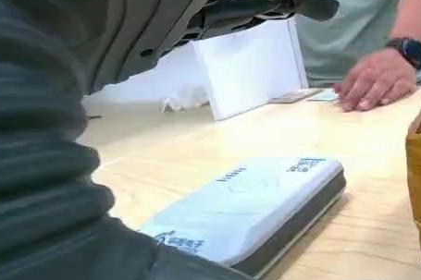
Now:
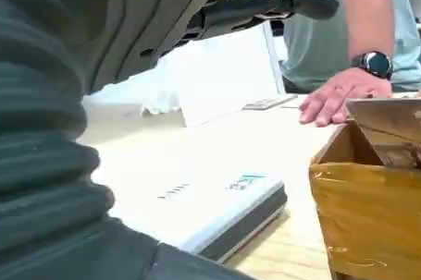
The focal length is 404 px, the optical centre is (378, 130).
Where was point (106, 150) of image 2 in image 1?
[138, 143]
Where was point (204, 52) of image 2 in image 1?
[232, 45]
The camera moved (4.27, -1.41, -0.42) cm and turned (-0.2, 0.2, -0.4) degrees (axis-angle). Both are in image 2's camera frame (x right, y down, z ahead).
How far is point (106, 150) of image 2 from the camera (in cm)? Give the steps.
Match in image 1: (138, 143)
Lens distortion: small
Without the rotation = (138, 143) rotated by (0.2, -0.2, 0.4) degrees = (136, 140)
Shift in x = 136 - 106 = 30 px
Pixels from centre = 136 - 378 = -242 px
Depth = (focal length * move right - pixels from centre * move ahead) / shift = (404 * 4.27 - (-242) * (-0.42)) / 30 = (1725.08 - 101.64) / 30 = 1623.44 / 30 = 54.1 cm
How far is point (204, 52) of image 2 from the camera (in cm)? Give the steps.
Match in image 1: (232, 45)
Lens distortion: small
Without the rotation = (232, 45) rotated by (0.2, -0.2, 0.4) degrees = (231, 42)
Shift in x = 231 - 204 = 27 px
Pixels from centre = 231 - 378 = -147 px
Depth = (focal length * move right - pixels from centre * move ahead) / shift = (404 * 4.27 - (-147) * (-0.42)) / 27 = (1725.08 - 61.74) / 27 = 1663.34 / 27 = 61.6 cm
